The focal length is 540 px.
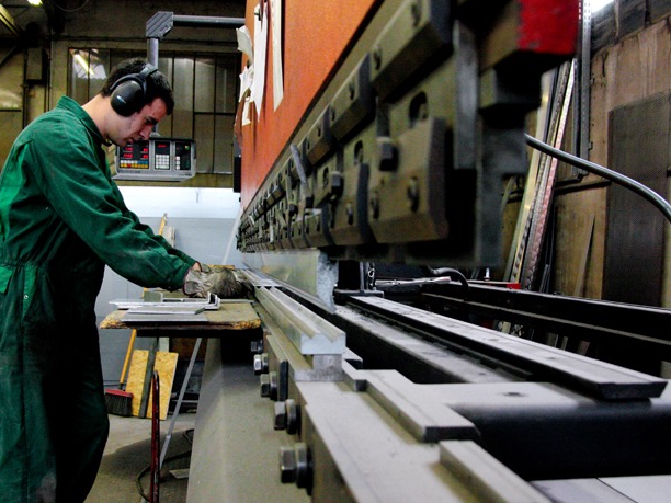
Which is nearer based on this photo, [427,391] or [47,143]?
[427,391]

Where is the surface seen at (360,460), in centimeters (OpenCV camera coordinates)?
(2, 18, 47)

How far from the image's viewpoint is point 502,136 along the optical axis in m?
0.44

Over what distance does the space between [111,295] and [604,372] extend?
14.8 ft

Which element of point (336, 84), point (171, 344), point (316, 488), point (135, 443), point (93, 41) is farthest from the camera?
point (93, 41)

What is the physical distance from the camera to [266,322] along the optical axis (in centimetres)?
134

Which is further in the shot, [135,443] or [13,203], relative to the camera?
[135,443]

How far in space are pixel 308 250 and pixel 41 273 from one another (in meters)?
0.85

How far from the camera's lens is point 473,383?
0.77m

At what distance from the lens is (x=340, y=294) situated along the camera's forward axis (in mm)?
1857

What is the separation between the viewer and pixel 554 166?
390 centimetres

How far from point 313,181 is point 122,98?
1019mm

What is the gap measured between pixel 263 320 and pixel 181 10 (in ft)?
27.9

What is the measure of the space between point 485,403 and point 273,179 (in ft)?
3.72

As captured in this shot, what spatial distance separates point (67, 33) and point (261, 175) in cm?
786

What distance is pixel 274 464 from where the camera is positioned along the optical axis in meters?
0.96

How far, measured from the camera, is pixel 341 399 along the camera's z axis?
655 millimetres

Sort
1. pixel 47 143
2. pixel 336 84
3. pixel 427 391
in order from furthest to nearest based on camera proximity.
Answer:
pixel 47 143 → pixel 336 84 → pixel 427 391

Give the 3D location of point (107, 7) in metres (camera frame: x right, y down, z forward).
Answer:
(-3.51, -3.77, 8.38)

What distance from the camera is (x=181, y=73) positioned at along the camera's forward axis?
8.66 meters

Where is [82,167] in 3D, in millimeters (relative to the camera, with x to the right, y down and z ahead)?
(-684, -228, 1471)

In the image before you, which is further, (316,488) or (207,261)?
(207,261)

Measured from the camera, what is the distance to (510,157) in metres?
0.44
